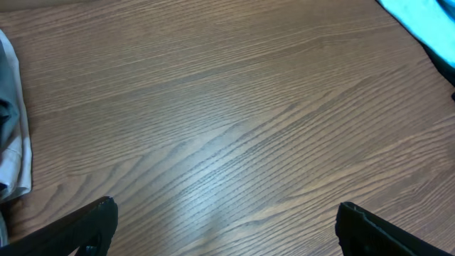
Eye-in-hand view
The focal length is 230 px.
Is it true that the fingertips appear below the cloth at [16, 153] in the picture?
Yes.
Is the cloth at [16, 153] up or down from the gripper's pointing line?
It's down.
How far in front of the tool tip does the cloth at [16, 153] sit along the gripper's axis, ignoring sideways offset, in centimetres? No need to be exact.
Close to 13 cm.
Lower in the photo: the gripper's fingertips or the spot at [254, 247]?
In the photo, the spot at [254, 247] appears lower than the gripper's fingertips.
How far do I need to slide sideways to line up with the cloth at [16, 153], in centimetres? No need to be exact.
22 cm to the left, more or less.
